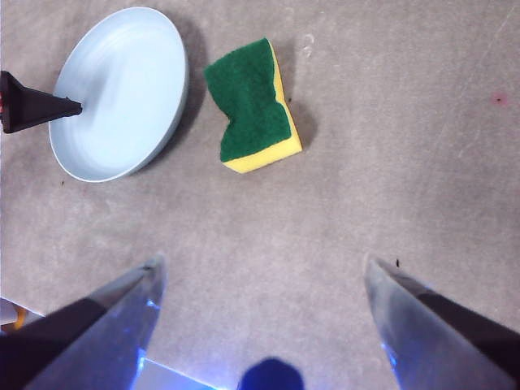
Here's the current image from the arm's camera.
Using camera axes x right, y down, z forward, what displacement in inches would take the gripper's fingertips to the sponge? (-0.2, -2.8, 6.3)
